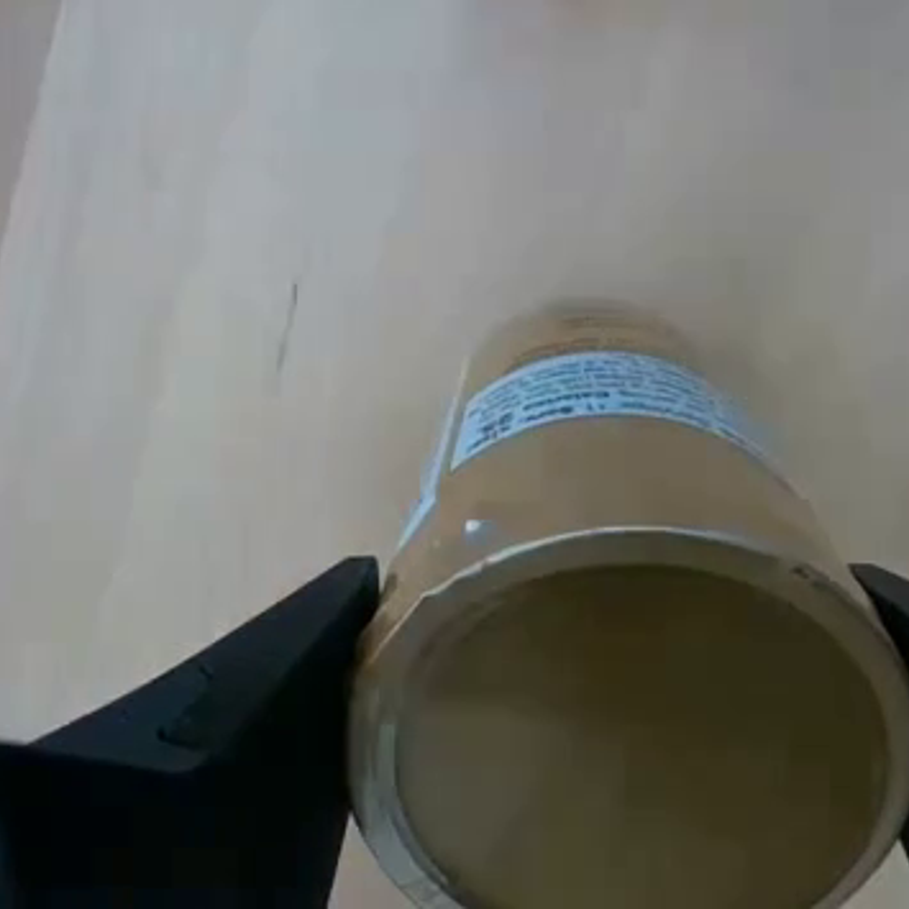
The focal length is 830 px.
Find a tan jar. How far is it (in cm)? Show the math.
Location: (628, 679)
Opposite edges: (380, 608), (871, 608)
Size in pixels = 871 - 380 = 491 px
Actual size ~ 4.8 cm
Depth = focal length * actual size / size in pixels = 830 * 4.8 / 491 = 8.1 cm
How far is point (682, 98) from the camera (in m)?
0.200
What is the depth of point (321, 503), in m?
0.212
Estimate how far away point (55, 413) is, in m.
0.210
